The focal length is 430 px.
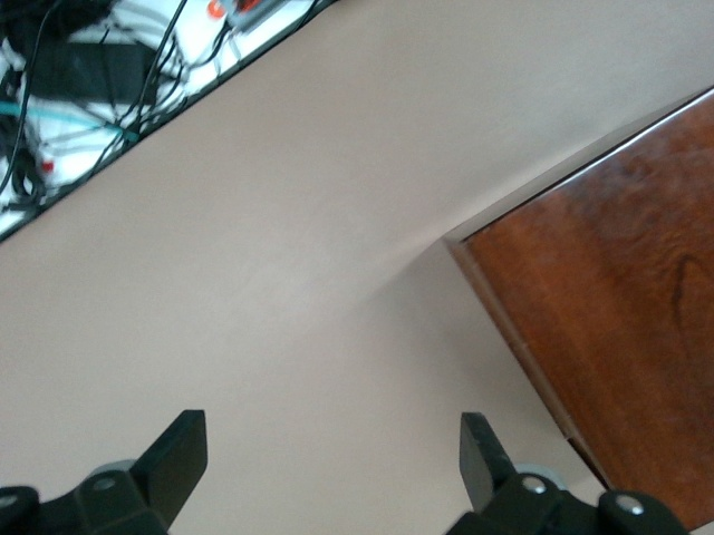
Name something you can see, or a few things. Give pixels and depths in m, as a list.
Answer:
- box (614, 336): 0.392 m

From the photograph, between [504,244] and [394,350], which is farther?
[394,350]

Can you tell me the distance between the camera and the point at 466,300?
24.16 inches

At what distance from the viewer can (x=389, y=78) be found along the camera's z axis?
0.595 m

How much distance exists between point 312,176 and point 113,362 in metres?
0.433

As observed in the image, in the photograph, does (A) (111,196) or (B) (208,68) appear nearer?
(B) (208,68)

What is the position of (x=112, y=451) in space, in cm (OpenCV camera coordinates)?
(-40.3, 29.2, 69.5)

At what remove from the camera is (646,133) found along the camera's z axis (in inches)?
14.67

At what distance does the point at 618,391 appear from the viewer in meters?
0.397

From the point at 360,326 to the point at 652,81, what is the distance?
509 mm

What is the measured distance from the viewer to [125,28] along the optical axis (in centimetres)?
60.7

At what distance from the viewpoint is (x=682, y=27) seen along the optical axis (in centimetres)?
55.3

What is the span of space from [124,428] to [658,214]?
77.5 centimetres

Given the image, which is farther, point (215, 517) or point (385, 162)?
point (215, 517)

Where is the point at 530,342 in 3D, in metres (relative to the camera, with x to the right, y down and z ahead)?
(0.158, 0.066, 0.401)

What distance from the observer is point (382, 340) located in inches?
24.89

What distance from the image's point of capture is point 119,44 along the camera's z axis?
61.1 centimetres

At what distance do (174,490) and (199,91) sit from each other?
0.613 m
